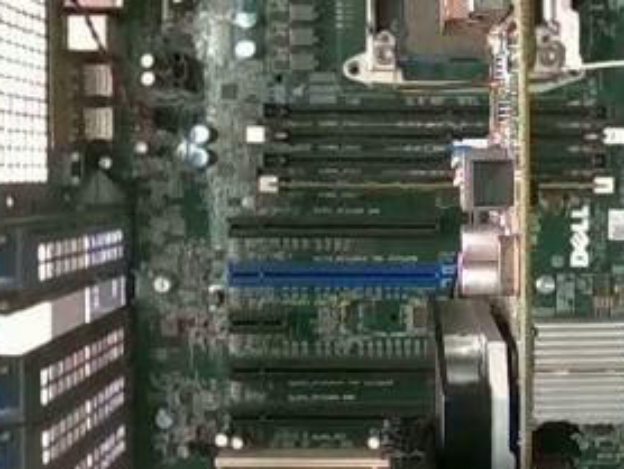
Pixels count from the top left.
In this image, the depth of the spot at pixel x=16, y=66 is roughly 331 mm.
In this image, the depth of the spot at pixel x=57, y=95 is roughly 360 mm.
The actual distance between the spot at pixel x=254, y=23 and the spot at pixel x=57, y=95 is close to 84 mm.
